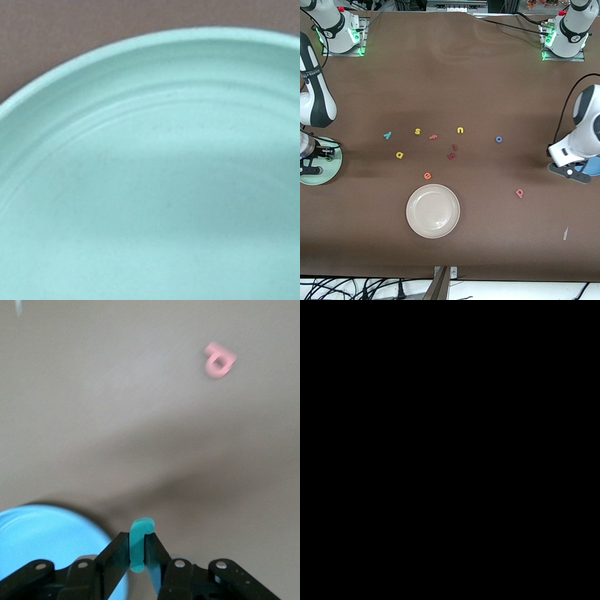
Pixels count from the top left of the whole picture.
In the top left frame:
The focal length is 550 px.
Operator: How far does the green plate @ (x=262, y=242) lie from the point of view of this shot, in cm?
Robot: about 19.2 cm
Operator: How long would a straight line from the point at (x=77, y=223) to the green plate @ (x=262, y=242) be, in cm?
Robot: about 6.4 cm
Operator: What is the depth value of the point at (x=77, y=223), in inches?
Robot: about 7.2 in
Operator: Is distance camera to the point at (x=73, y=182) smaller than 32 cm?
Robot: yep
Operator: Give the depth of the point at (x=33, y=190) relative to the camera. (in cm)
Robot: about 17.9 cm
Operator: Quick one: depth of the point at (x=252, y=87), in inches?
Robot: about 7.0 in
